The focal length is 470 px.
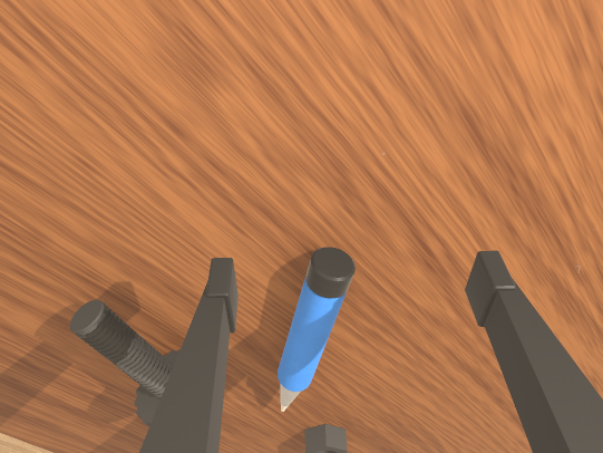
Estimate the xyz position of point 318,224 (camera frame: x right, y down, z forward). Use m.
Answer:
(0.006, -0.001, 0.183)

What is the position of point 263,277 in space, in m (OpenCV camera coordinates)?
(-0.016, 0.022, 0.204)

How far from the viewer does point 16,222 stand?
0.593 ft

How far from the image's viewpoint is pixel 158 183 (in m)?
0.168

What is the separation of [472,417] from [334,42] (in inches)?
9.91

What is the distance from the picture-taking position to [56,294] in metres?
0.211

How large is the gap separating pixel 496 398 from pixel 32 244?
255mm

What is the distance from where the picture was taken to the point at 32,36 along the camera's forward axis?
13.1cm

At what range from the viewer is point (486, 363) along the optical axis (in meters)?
0.252

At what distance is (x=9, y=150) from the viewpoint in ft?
0.518

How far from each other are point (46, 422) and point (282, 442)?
0.494 feet

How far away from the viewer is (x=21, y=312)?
0.220 meters

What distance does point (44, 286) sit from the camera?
0.207 meters
